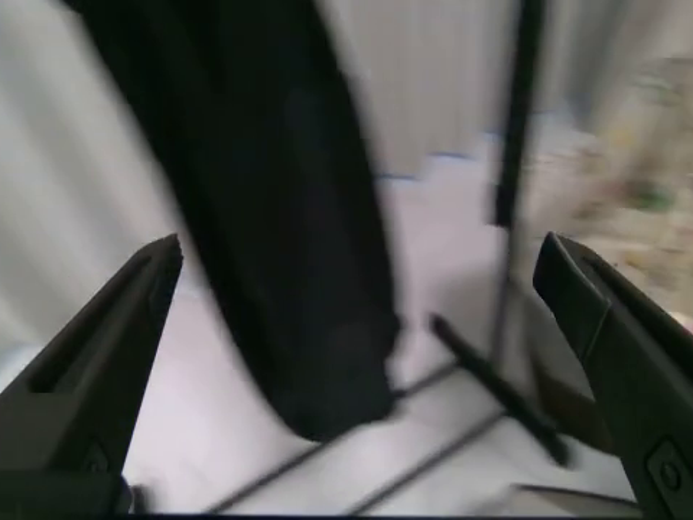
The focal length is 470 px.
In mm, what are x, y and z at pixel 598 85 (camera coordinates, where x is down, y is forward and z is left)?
(-543, 1502, -783)

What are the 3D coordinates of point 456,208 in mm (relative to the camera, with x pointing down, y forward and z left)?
(-147, 1383, -318)

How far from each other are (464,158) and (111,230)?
3.528ft

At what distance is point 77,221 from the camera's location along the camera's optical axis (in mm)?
1046

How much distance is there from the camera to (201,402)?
3.294 feet

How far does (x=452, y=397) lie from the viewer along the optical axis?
3.117 ft

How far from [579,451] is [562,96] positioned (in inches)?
50.67

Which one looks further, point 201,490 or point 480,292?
point 480,292

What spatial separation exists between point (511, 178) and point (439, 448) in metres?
0.53

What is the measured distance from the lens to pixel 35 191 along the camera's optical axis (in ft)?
3.20

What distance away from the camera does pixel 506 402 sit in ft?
3.01

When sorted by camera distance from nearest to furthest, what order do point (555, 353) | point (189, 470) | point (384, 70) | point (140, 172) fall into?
point (555, 353) → point (189, 470) → point (140, 172) → point (384, 70)

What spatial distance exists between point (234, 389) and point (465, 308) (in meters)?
0.56

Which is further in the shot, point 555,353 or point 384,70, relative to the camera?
point 384,70

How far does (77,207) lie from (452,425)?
932 mm

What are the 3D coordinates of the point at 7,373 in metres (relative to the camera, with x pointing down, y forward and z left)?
(0.280, 1.109, 0.837)

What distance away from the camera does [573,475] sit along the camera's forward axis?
2.680 feet

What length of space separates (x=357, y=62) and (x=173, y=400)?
3.011ft

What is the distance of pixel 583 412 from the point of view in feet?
2.60

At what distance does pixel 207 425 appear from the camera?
0.96 meters

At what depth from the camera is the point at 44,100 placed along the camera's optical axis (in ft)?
2.95

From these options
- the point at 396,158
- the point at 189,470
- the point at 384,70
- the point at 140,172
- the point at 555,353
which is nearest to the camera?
the point at 555,353

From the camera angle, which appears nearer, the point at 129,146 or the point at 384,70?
the point at 129,146
